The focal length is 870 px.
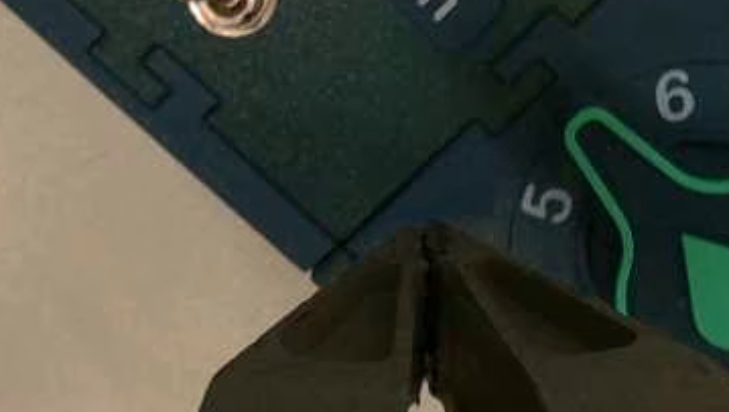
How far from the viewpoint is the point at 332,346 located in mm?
92

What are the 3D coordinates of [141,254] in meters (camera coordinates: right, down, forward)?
(-0.070, 0.015, 0.273)

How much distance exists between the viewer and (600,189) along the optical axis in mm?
149

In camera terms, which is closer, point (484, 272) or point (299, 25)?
point (484, 272)

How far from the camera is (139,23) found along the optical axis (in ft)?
0.53

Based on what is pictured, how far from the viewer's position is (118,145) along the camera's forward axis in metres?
0.26

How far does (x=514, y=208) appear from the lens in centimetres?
17.2

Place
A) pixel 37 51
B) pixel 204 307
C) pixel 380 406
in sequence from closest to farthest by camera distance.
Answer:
pixel 380 406 → pixel 37 51 → pixel 204 307

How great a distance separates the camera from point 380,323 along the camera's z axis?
9.8cm

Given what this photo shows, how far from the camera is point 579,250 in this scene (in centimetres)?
17.5

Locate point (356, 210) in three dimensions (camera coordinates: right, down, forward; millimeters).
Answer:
(-2, 0, 173)

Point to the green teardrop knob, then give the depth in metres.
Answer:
(719, 268), 0.154 metres

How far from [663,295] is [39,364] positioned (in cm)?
21.0

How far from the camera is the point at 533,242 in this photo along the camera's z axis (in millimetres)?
175

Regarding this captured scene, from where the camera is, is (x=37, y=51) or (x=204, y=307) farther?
(x=204, y=307)

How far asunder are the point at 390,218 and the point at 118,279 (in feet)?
0.44

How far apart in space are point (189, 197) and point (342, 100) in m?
0.11
